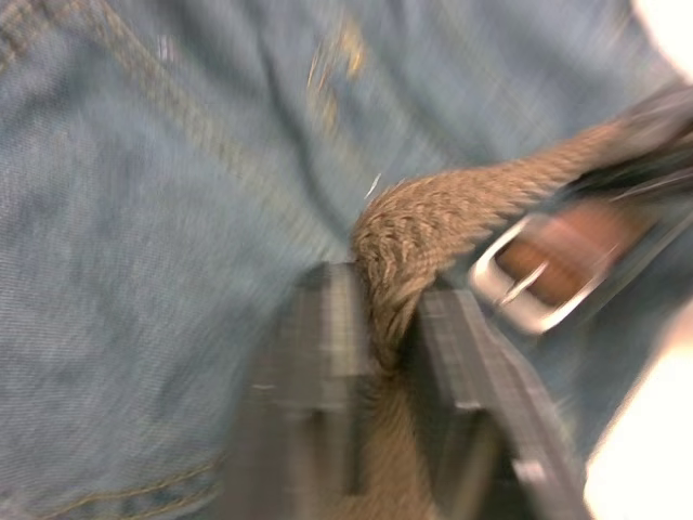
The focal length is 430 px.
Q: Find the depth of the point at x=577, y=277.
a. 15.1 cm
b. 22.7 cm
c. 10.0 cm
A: a
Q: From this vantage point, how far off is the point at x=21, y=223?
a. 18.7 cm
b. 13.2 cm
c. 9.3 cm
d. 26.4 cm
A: b
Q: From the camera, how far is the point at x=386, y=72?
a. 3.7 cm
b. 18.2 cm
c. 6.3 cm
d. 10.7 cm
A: b
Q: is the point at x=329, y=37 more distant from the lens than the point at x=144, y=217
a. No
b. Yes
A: b
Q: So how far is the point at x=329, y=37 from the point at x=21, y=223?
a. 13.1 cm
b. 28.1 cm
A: a
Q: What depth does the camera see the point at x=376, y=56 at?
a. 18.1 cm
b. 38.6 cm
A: a
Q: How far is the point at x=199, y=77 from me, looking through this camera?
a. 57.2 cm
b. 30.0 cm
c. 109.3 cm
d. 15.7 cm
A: d
